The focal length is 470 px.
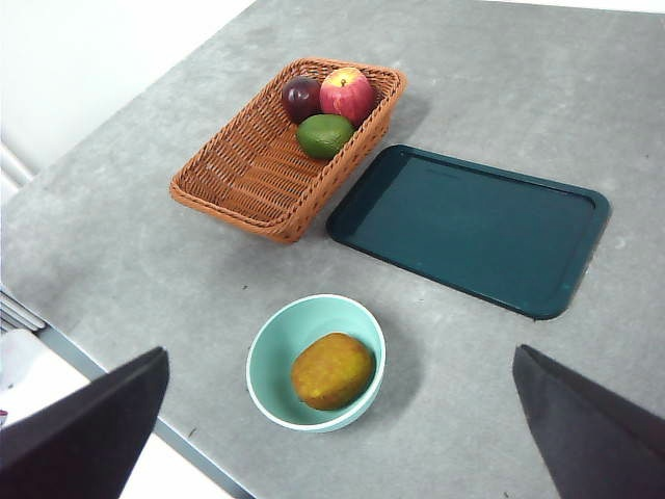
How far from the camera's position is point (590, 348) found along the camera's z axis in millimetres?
397

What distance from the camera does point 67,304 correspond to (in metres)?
0.58

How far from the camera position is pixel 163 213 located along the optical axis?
638mm

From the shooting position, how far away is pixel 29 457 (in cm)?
7.5

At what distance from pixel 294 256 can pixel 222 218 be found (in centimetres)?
9.0

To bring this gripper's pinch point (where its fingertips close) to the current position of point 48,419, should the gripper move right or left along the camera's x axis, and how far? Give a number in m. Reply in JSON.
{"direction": "left", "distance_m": 0.054}

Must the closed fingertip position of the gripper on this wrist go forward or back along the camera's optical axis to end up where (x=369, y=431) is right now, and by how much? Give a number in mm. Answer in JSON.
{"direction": "forward", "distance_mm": 277}

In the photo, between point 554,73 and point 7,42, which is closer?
point 554,73

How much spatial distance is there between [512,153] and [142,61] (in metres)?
1.19

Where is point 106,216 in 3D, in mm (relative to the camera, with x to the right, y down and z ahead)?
(-330, -44, 663)

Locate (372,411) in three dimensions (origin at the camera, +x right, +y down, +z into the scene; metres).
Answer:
(0.028, 0.143, 0.411)

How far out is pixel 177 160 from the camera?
0.70 metres

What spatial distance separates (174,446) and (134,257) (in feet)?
0.85

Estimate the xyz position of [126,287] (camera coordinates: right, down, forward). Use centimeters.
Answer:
(-26.0, 4.8, 57.0)

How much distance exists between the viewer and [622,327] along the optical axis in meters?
0.40

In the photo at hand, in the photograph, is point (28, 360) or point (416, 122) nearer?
point (28, 360)

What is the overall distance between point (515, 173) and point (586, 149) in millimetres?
86

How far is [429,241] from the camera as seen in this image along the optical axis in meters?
0.50

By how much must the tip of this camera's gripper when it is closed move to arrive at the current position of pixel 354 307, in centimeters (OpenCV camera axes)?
(1.2, 2.6, 31.4)

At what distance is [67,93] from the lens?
51.79 inches

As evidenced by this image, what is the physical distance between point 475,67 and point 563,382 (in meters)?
0.66

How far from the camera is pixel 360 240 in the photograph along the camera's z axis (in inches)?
20.59

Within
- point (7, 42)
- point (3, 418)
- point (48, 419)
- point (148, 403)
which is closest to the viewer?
point (48, 419)

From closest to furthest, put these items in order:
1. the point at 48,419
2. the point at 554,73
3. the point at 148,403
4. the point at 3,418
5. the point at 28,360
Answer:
1. the point at 48,419
2. the point at 148,403
3. the point at 3,418
4. the point at 28,360
5. the point at 554,73

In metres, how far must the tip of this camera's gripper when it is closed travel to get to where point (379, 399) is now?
0.31

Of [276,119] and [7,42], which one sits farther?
[7,42]

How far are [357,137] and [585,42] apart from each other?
36.8 centimetres
